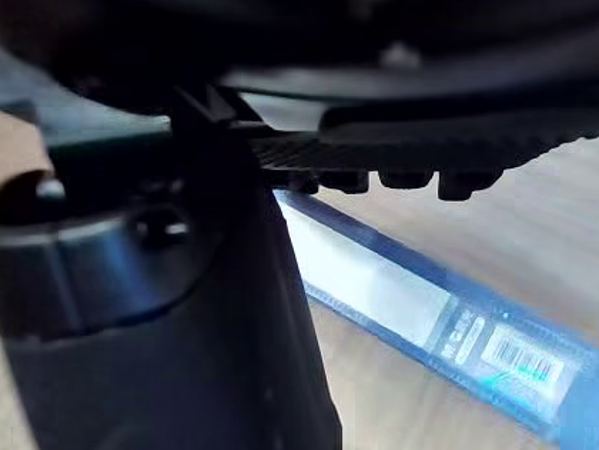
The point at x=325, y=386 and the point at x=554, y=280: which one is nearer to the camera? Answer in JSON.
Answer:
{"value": "point at x=325, y=386"}
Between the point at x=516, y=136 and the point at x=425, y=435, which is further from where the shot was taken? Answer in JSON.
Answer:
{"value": "point at x=425, y=435"}
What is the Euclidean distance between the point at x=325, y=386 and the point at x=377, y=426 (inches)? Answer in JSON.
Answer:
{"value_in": 9.0}
